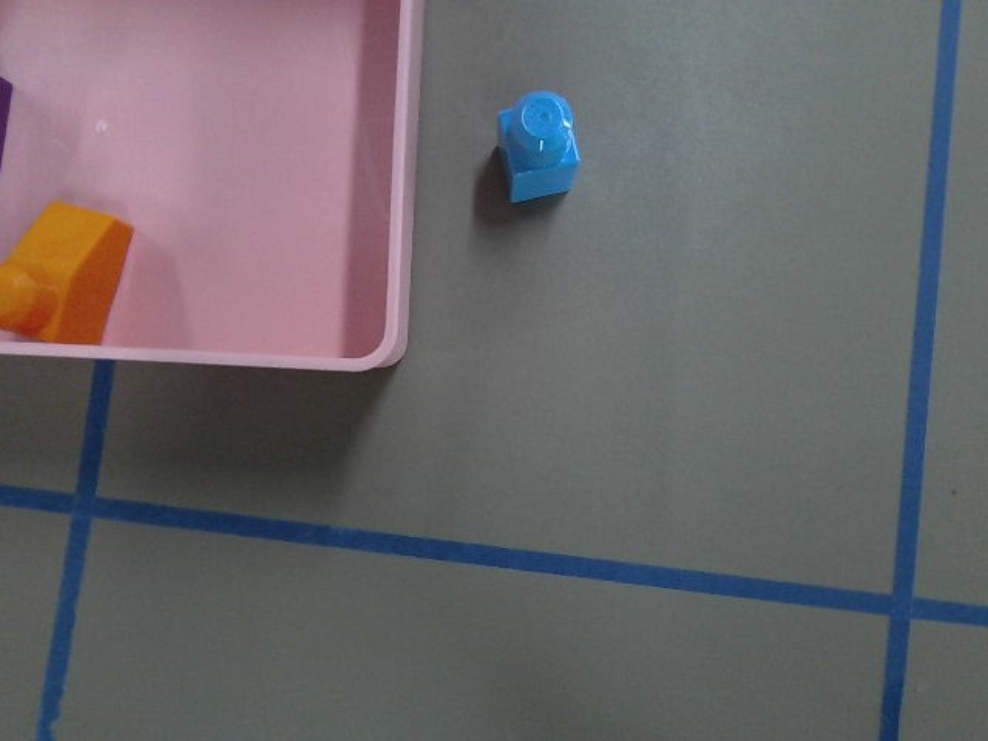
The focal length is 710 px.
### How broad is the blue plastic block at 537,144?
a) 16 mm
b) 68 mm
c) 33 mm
c

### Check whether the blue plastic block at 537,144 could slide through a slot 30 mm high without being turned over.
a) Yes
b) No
b

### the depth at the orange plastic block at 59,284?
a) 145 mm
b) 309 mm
b

